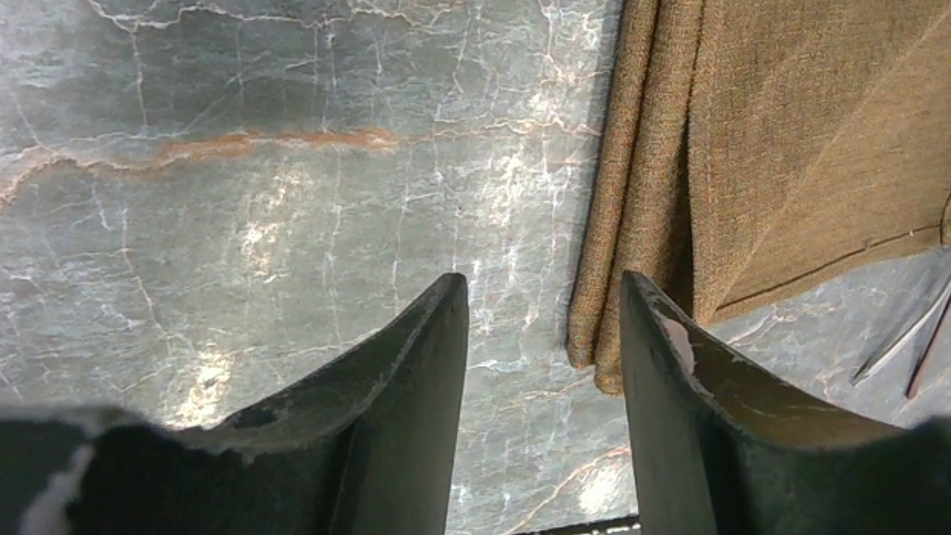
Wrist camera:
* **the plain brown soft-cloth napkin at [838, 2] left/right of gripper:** right
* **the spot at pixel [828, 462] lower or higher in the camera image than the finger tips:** lower
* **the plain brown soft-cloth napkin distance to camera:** 9 inches
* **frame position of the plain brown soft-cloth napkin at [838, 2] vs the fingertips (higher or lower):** higher
